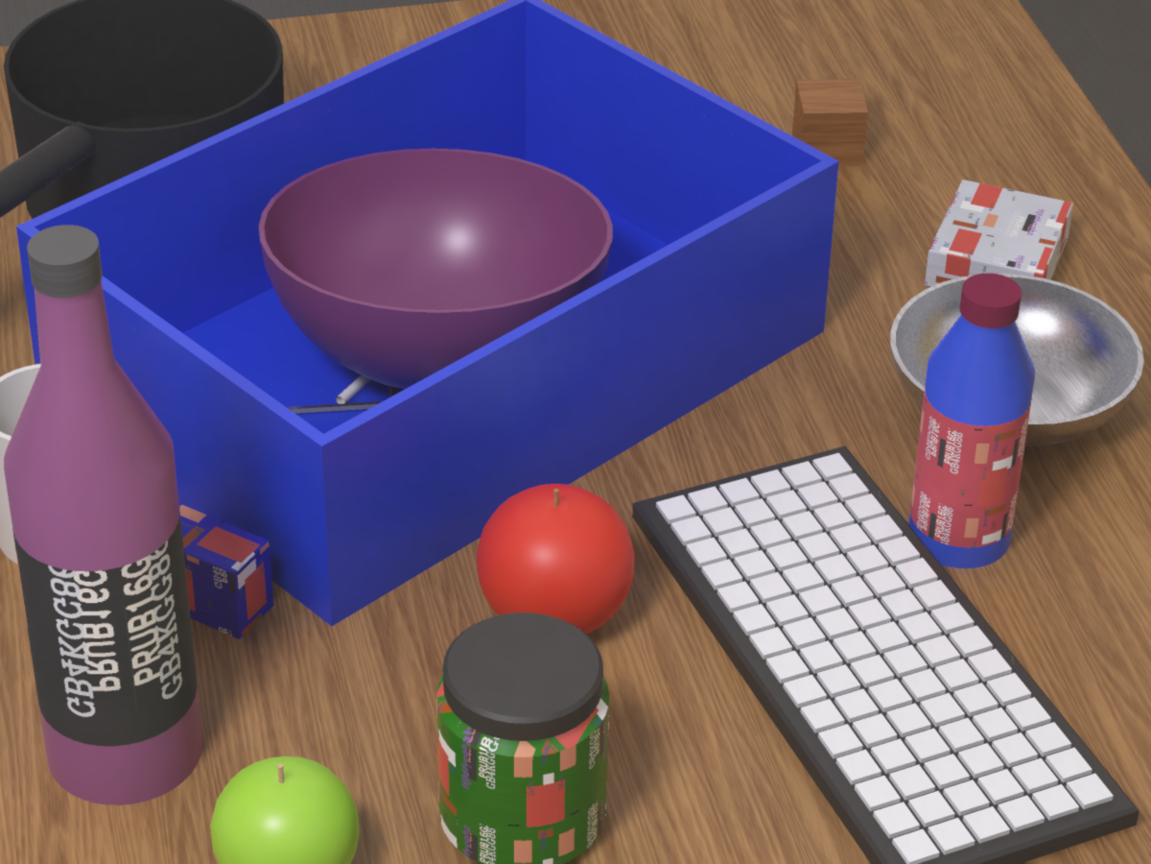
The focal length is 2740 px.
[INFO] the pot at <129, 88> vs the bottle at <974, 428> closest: the bottle
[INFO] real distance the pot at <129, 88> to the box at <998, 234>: 0.57 m
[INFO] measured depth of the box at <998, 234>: 1.67 m
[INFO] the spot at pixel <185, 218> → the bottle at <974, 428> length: 0.47 m
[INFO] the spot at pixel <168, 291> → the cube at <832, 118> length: 0.45 m
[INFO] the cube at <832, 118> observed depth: 1.75 m
